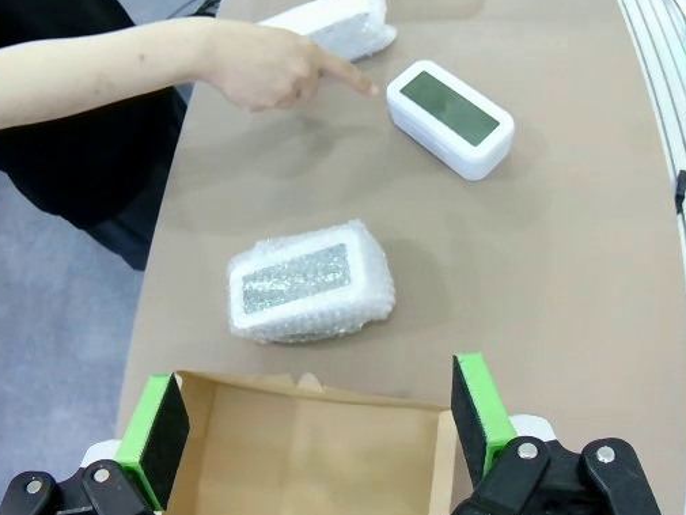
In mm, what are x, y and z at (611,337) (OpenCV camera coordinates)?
(257, 78, 421)

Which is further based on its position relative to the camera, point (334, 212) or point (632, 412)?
point (334, 212)

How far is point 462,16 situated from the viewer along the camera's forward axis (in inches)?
22.91

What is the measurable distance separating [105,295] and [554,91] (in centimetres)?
168.9

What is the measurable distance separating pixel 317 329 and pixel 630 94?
45.0cm

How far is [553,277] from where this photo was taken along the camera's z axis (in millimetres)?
453

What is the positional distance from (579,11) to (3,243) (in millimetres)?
2392

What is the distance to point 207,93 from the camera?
24.82 inches

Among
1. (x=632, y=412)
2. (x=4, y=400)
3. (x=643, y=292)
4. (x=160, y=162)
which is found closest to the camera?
(x=632, y=412)

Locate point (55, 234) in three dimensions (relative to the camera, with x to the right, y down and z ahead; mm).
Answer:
(-1241, -92, 1881)

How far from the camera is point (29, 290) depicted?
71.35 inches

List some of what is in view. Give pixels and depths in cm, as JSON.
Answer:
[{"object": "bare white clock", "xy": [448, 118], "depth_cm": 48.3}, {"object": "open brown cardboard box", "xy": [307, 462], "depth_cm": 44.2}]

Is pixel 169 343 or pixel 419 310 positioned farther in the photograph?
pixel 169 343

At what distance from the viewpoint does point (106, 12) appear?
0.595 m

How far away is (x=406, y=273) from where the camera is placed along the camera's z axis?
0.488 meters

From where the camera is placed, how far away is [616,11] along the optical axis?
0.537 metres

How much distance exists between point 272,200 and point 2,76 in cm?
32.4

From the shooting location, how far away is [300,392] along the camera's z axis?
1.376ft
